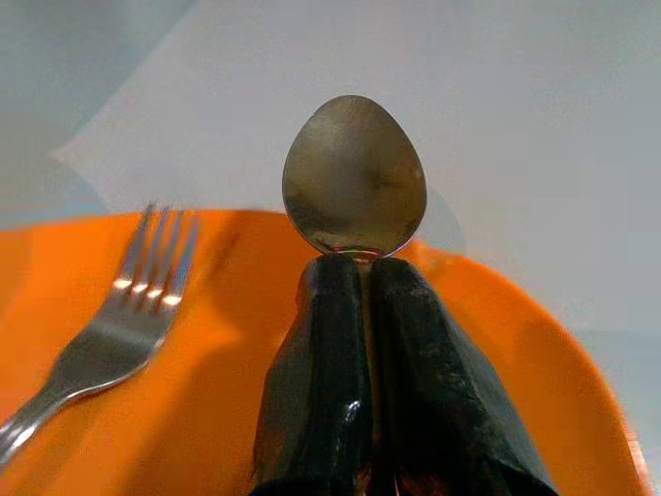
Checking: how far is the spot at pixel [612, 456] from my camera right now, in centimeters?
The camera is 9.6 cm from the spot at pixel [612, 456].
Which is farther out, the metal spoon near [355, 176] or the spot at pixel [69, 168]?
It's the spot at pixel [69, 168].
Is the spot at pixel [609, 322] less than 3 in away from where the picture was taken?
No.
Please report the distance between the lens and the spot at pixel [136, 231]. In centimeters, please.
Roughly 14.5 cm from the viewpoint.
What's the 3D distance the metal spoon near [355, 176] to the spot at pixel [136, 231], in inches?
~3.2 in
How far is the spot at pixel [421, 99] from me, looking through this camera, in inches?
Maybe 9.2 in.
